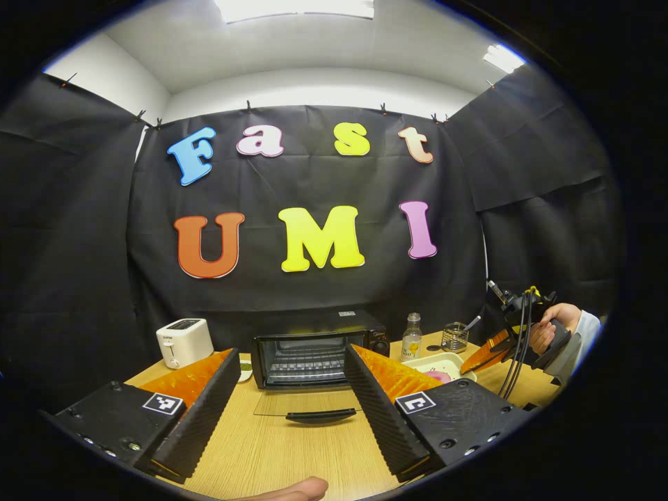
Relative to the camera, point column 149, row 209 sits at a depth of 69 centimetres.
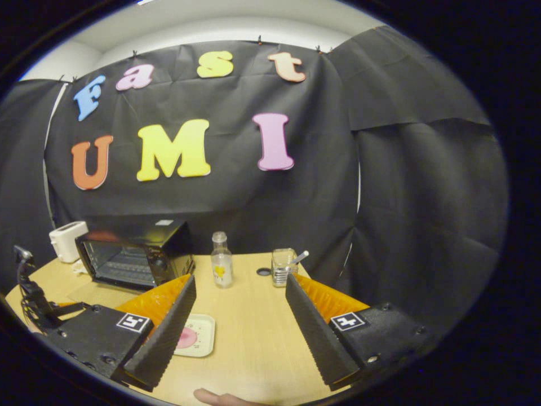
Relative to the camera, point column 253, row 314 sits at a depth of 37 centimetres.
